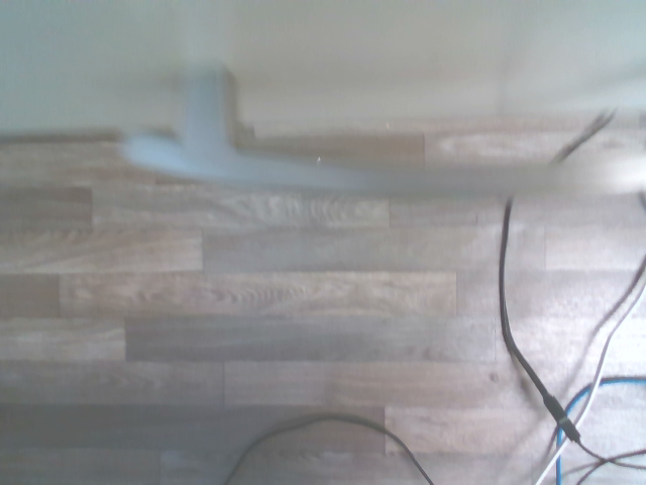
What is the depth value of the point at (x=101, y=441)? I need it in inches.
36.9 inches or so.

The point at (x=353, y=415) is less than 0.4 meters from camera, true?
No

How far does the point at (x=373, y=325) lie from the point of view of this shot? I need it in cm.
Roughly 89.8 centimeters.

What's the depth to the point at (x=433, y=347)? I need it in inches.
35.1 inches from the camera.

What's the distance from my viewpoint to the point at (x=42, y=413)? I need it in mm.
The depth is 944 millimeters.

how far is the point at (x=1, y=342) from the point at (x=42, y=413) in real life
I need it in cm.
Around 12.7 centimeters.

